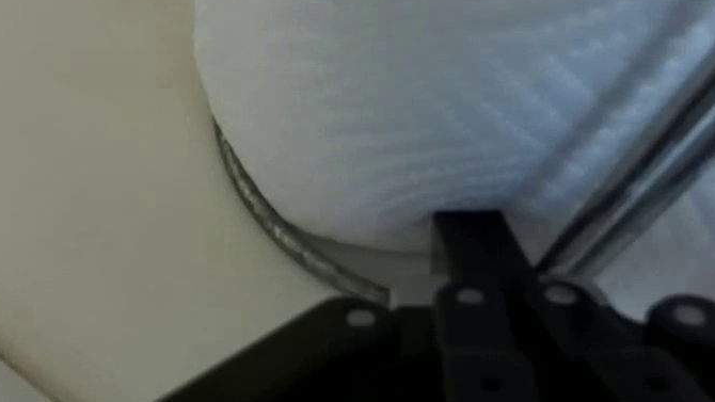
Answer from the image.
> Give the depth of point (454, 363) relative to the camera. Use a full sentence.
In this image, the depth of point (454, 363) is roughly 10.3 centimetres.
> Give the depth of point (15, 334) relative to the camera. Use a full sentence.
In this image, the depth of point (15, 334) is roughly 16.9 centimetres.
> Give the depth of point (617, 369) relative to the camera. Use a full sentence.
In this image, the depth of point (617, 369) is roughly 10.2 centimetres.
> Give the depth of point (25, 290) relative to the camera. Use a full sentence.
In this image, the depth of point (25, 290) is roughly 17.4 centimetres.
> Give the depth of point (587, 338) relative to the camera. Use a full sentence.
In this image, the depth of point (587, 338) is roughly 11.8 centimetres.
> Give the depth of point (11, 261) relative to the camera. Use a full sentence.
In this image, the depth of point (11, 261) is roughly 17.7 centimetres.
